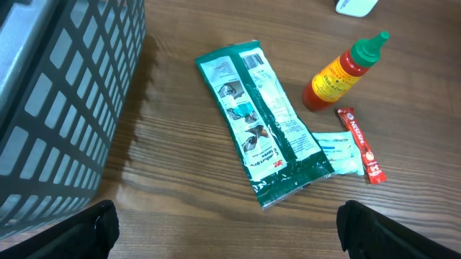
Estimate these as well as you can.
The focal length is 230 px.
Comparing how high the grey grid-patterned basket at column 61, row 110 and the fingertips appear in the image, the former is higher.
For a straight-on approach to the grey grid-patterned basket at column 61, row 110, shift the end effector 0.14 m to the left and 0.00 m up.
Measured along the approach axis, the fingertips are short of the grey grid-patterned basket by 0.11 m.
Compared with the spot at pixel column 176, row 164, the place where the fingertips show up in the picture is lower.
